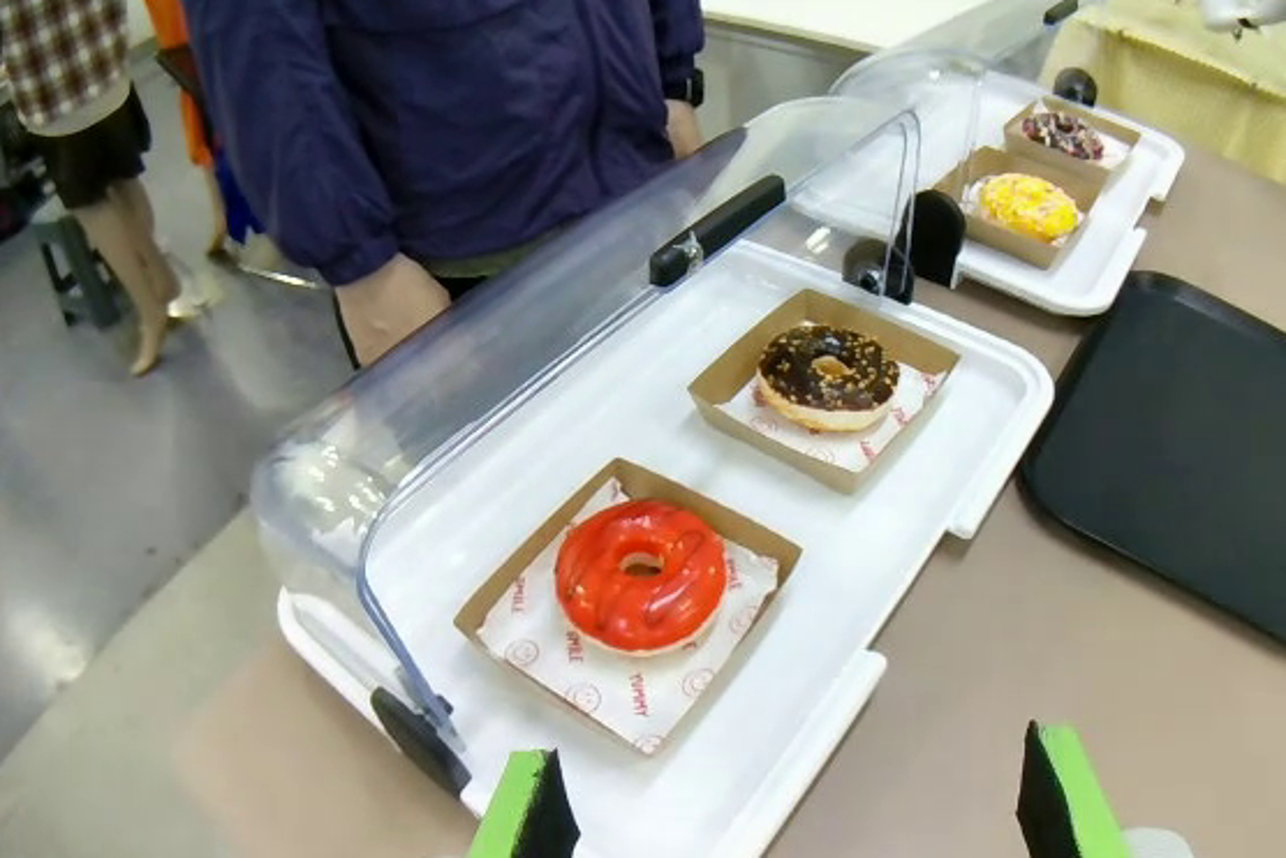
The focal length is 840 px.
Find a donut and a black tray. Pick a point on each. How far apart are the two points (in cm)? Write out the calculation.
Donut: at (641, 567), depth ≈ 44.5 cm
Black tray: at (1201, 445), depth ≈ 55.3 cm
Gap in the image plane ≈ 40.3 cm
Depth gap = 55.3 - 44.5 = 10.8 cm
Distance = √(gap in the image plane² + depth gap²) = √(40.3² + 10.8²) = 41.7 cm
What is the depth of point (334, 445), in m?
0.311
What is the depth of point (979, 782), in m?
0.398
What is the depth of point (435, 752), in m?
0.353
